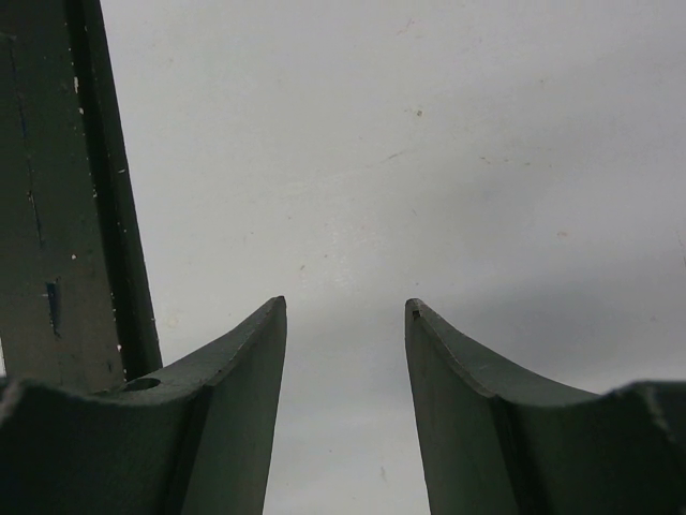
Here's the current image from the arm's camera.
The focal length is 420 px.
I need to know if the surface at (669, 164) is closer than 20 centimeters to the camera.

Nope

